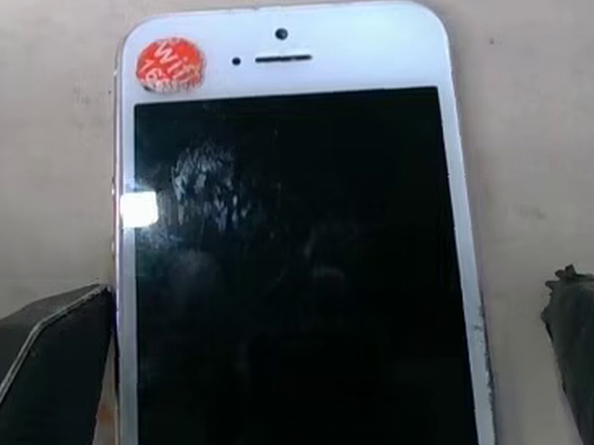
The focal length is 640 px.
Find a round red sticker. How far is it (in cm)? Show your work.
Position in the image: (171, 65)
Opposite edges: (137, 65), (203, 65)
Span in the image = 203 - 137 = 66 px
True span ≈ 1.1 cm
Distance = focal length * true span / span in the image = 640 * 1.1 / 66 = 10.7 cm
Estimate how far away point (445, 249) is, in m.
0.097
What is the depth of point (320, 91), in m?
0.103
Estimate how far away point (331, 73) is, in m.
0.103
